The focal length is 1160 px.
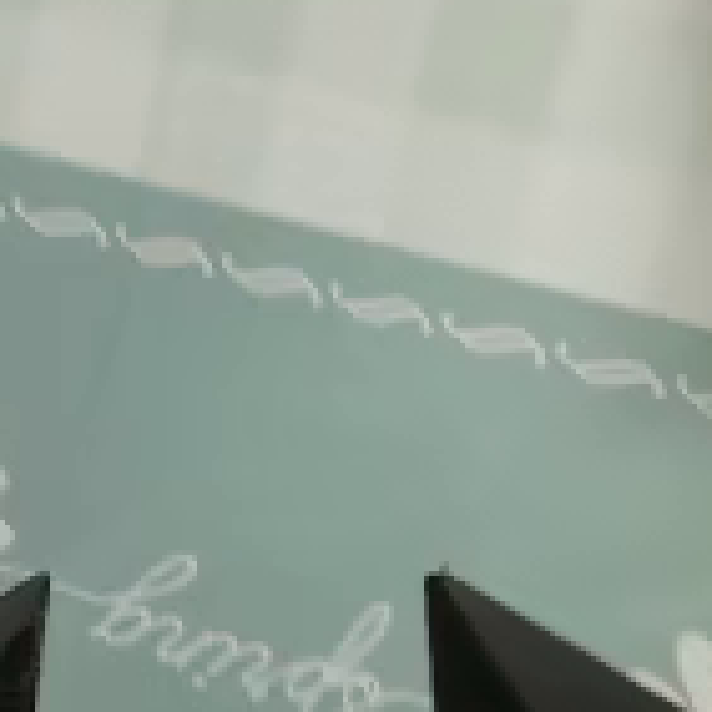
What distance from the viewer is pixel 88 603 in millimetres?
377

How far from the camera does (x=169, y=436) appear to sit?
368mm

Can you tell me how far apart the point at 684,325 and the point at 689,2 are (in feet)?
0.300

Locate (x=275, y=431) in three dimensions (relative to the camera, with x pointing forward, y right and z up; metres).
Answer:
(0.365, -0.026, -0.024)

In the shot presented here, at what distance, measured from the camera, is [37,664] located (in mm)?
180

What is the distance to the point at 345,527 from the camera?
1.201ft

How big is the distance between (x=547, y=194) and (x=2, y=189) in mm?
170

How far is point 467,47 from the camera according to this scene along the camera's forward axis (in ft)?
1.136

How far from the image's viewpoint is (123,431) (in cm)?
36.9

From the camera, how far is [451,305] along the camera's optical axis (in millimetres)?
357

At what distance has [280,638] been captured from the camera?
0.372 metres

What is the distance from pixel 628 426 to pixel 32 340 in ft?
0.617

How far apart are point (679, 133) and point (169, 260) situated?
6.11 inches

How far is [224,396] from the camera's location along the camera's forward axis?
36.5cm

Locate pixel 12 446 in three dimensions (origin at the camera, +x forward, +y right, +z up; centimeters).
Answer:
(37.4, -11.4, -3.0)

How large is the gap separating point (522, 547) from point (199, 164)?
0.508 feet

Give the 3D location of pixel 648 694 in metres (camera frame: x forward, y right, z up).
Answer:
(0.149, 0.036, -0.042)

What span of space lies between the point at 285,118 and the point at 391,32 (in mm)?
40
